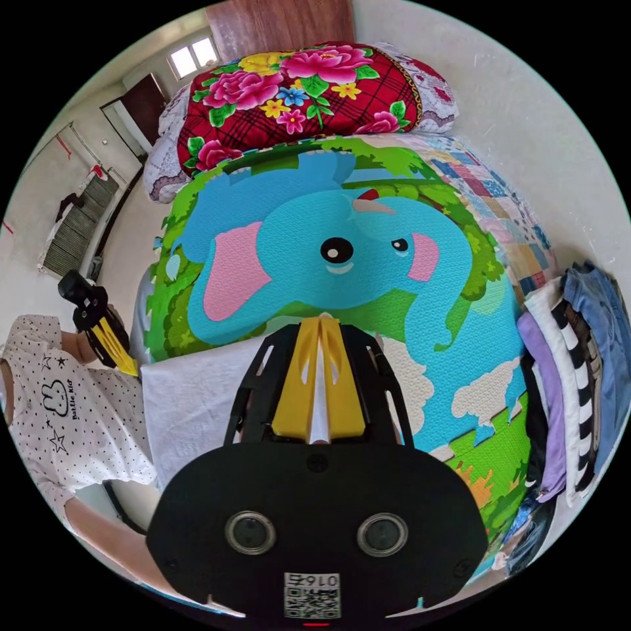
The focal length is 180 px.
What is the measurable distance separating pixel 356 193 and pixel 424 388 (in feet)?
1.125

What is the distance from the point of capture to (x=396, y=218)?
275mm

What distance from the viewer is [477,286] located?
0.230 meters

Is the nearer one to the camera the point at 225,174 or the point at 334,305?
the point at 334,305

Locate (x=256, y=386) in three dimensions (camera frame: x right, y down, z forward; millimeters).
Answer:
(-26, 28, 73)

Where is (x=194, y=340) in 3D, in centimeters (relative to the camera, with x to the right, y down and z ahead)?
(-19.3, 3.3, 25.1)

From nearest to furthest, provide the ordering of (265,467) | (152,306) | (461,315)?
1. (265,467)
2. (461,315)
3. (152,306)

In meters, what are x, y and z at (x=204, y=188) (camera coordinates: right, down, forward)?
(-0.284, -0.326, 0.344)

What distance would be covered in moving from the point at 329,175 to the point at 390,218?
0.546 ft

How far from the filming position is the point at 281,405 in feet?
0.218

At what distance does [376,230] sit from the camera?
27.0 cm

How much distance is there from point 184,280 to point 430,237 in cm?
44.1

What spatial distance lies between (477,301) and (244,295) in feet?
1.183

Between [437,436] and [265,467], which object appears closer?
[265,467]

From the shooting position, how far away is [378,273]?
251 mm

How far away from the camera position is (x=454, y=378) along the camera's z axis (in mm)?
201

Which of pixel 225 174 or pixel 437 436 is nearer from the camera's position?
pixel 437 436

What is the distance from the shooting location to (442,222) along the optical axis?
267 mm

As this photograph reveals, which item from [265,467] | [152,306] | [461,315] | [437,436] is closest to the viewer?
[265,467]

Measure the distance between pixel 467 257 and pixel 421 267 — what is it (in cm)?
10.4

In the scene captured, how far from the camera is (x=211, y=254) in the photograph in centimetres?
28.9

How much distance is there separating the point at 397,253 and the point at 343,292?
4.28 inches

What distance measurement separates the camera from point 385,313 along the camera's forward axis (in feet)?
0.769
